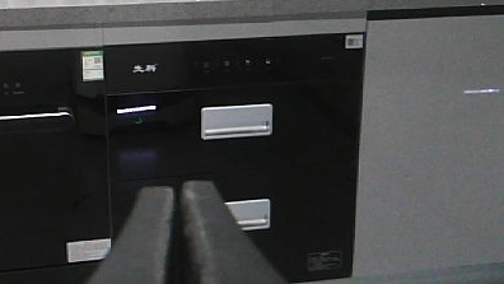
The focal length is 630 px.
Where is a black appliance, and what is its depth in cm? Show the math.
Pixel: (253, 116)
Edges: (110, 166), (356, 155)
Apparent size = √((356 - 110)² + (166 - 155)²) = 246 px
Actual size ≈ 57.8 cm
Distance = focal length · actual size / apparent size = 630 · 57.8 / 246 = 148.0 cm
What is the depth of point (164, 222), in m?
0.10
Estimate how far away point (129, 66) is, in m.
1.34
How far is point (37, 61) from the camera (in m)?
1.30
